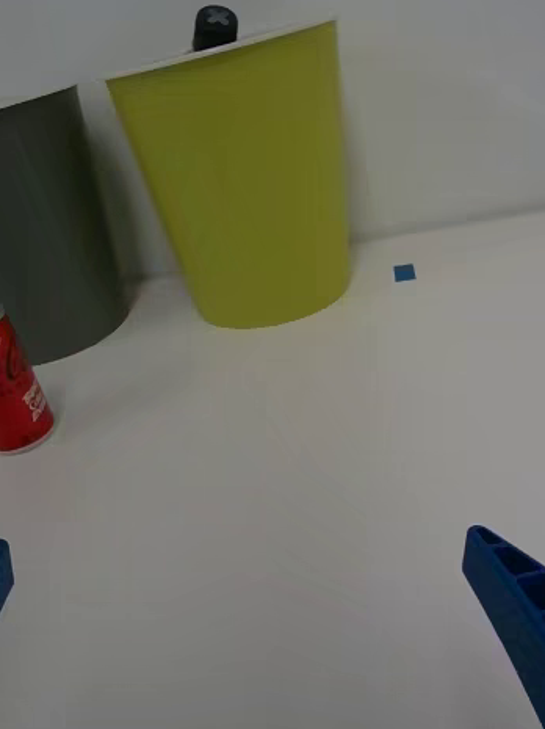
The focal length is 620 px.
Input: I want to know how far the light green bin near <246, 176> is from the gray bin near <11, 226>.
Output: Around 20.9 cm.
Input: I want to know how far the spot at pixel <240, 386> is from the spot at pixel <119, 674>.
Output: Around 24.2 cm.
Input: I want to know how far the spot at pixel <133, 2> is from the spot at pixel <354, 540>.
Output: Around 52.9 cm.
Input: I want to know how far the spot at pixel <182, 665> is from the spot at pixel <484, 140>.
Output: Around 57.1 cm.
